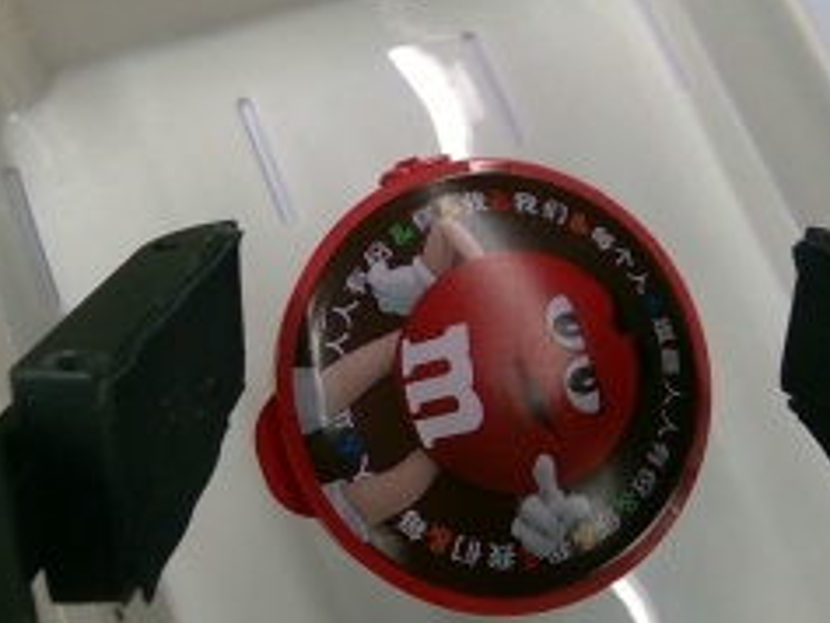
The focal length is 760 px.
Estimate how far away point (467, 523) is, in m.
0.102
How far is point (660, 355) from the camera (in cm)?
11.4
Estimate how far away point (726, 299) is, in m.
0.205
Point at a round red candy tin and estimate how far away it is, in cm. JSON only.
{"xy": [485, 428], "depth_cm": 10.4}
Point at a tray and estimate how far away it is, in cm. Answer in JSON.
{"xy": [530, 8], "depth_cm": 21.9}
